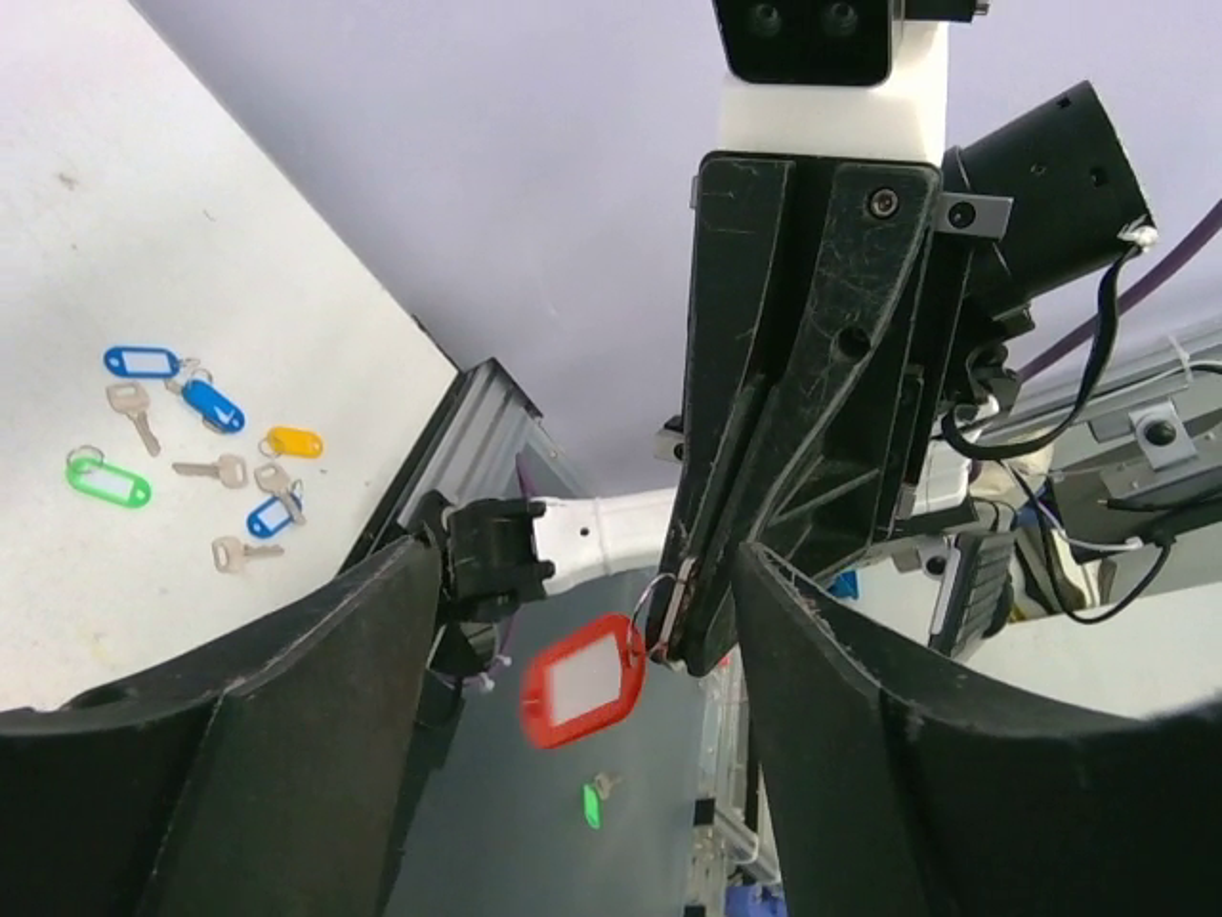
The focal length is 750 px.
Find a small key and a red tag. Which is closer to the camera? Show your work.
Small key: at (128, 400), depth ≈ 49.4 cm
Red tag: at (583, 682), depth ≈ 15.6 cm
Compare the depths: 15.6 < 49.4
Answer: red tag
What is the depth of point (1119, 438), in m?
0.719
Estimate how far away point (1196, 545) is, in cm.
248.4
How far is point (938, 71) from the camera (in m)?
0.184
